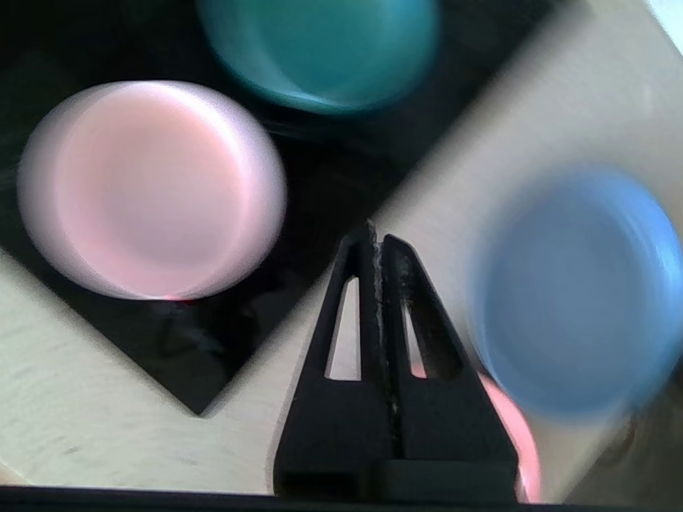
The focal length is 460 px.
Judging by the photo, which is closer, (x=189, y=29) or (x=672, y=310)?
(x=189, y=29)

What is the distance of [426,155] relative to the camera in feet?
1.173

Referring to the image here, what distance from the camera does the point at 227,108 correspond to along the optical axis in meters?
0.316

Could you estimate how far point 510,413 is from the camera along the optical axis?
0.376 m

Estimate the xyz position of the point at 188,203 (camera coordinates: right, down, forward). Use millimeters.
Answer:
(-102, -35, 306)

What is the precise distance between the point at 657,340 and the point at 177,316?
40.4 cm

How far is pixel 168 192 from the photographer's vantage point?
0.995 ft

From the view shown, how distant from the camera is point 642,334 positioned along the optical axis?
409mm

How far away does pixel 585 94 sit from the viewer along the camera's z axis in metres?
0.392

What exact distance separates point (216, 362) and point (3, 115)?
20.9 cm

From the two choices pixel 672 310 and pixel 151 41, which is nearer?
pixel 151 41

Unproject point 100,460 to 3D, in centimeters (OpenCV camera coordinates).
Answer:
(-16.3, 13.9, 30.5)

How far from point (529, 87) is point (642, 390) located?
28.2 cm

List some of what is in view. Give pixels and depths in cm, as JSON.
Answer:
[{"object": "pale pink-white bowl", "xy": [151, 188], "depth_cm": 30.1}]

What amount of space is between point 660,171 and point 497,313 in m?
0.201

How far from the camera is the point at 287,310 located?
0.336 m

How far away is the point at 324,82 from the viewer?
31.1 cm
